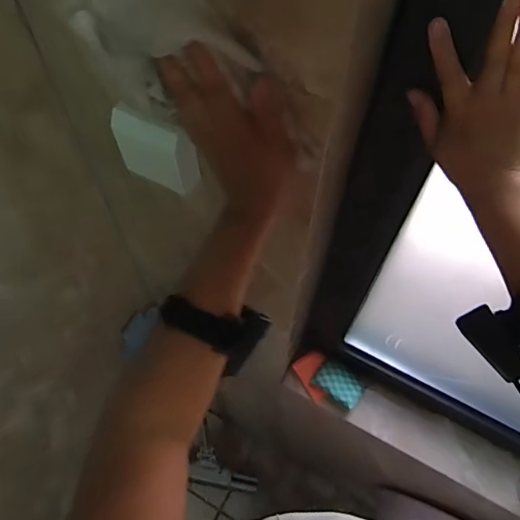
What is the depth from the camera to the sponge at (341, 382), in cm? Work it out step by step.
Edges: (319, 368), (359, 401)
Real span parallel to the image plane ≈ 11.6 cm
Span in the image = √((359 - 319)² + (401 - 368)²) = 52 px
Focal length ≈ 460 px
Depth = focal length × real span / span in the image = 460 × 11.6 / 52 = 102.6 cm
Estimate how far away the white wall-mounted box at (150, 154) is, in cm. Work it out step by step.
Edges: (111, 128), (200, 171)
Real span parallel to the image plane ≈ 10.7 cm
Span in the image = √((200 - 111)² + (171 - 128)²) = 99 px
Depth = focal length × real span / span in the image = 460 × 10.7 / 99 = 49.7 cm
